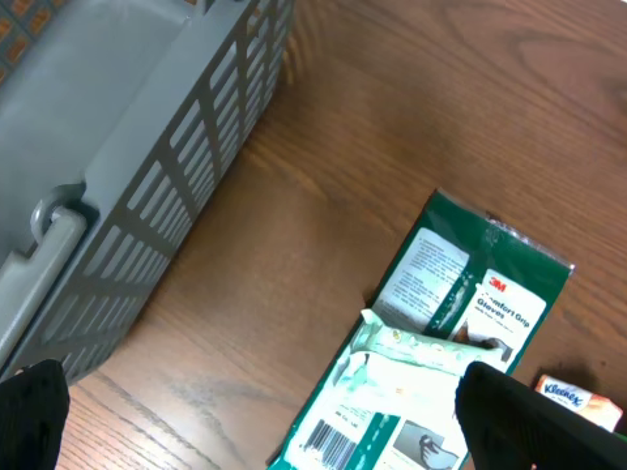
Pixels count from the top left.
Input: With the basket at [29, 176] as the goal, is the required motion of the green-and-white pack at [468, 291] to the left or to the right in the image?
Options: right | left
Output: left
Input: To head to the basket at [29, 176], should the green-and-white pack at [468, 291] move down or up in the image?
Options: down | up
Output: up
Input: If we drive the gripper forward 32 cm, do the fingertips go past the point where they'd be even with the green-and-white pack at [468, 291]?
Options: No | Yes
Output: Yes
